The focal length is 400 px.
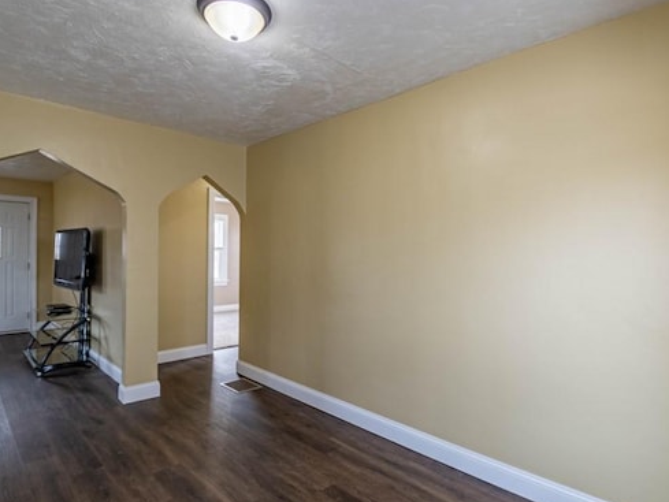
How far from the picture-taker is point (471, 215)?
2619mm

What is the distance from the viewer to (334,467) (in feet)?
8.65

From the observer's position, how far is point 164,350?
4.94m

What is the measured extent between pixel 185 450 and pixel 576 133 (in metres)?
3.17

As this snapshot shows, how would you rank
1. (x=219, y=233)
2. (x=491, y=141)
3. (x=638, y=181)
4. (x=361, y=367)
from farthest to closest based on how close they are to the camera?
(x=219, y=233) > (x=361, y=367) > (x=491, y=141) > (x=638, y=181)

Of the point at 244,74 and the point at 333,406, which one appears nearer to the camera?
the point at 244,74

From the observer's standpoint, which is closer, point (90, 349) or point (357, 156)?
point (357, 156)

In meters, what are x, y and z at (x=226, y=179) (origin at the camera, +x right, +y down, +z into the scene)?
(-1.17, -0.76, 4.34)

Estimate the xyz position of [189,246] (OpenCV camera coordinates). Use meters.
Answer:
(-1.89, -0.05, 5.20)

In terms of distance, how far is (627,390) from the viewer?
2.02m

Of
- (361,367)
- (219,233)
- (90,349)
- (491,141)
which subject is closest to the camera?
(491,141)

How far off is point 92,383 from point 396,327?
3262 mm

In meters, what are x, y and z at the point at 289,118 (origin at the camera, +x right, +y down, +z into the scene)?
(-0.40, -1.15, 3.55)

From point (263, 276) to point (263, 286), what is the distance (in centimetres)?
10

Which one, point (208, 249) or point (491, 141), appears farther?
point (208, 249)

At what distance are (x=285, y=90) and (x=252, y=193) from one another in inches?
65.6

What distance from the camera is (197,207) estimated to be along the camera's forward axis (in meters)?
5.26

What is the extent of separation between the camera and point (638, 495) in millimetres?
1980

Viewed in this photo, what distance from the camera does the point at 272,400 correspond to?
12.5ft

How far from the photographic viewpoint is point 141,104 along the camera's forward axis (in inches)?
126

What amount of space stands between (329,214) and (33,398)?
10.6 ft

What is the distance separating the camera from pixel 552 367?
2261 mm

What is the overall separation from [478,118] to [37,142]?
129 inches
